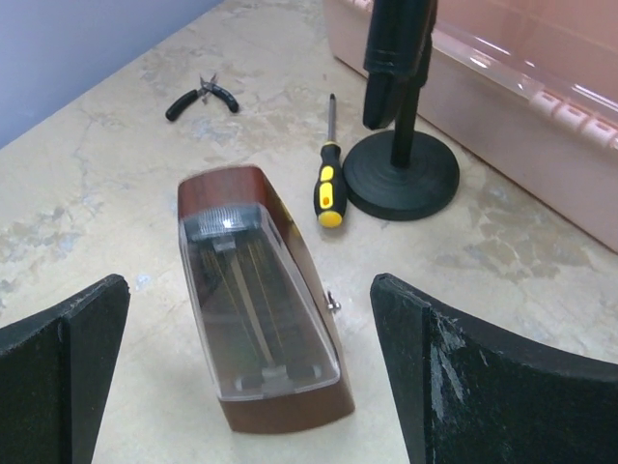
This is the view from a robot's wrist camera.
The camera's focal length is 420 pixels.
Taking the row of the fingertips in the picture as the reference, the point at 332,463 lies below it.
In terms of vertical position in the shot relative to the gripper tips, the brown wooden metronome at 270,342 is further down.
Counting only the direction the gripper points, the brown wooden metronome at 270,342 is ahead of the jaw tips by 0.010 m.
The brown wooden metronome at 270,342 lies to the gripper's right.
